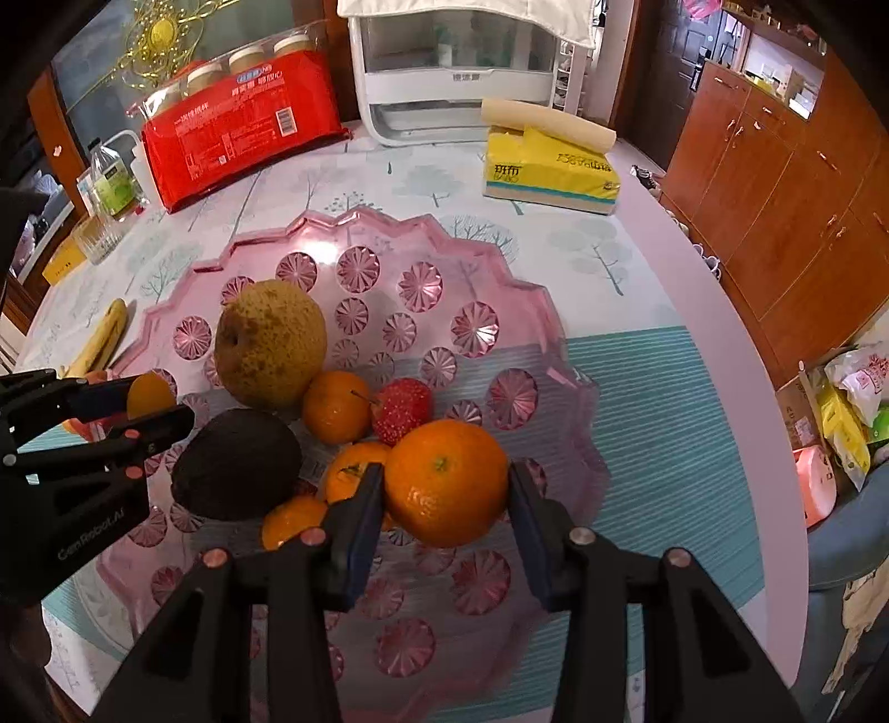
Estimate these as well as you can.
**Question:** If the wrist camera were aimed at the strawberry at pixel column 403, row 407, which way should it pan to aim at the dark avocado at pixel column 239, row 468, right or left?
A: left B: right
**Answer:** A: left

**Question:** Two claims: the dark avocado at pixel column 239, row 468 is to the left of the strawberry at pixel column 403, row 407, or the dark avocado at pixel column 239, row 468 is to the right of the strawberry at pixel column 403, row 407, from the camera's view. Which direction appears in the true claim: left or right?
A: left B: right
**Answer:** A: left

